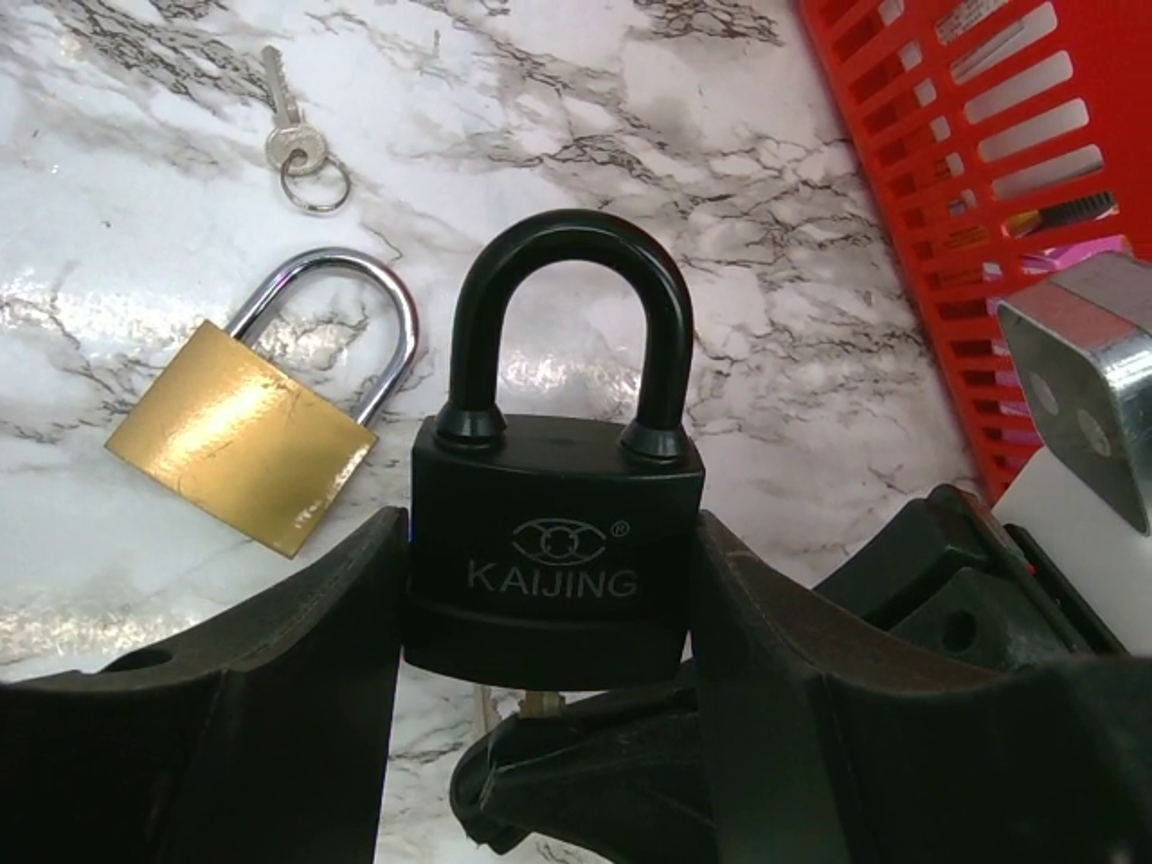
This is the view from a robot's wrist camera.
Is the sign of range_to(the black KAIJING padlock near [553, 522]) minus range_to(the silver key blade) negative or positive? Negative.
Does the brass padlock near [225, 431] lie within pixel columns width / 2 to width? No.
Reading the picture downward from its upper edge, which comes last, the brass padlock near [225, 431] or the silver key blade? The brass padlock.
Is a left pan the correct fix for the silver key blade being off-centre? Yes.
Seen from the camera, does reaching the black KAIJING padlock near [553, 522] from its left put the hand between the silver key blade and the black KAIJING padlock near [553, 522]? Yes.
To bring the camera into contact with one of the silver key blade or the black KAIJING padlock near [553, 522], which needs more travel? The silver key blade.
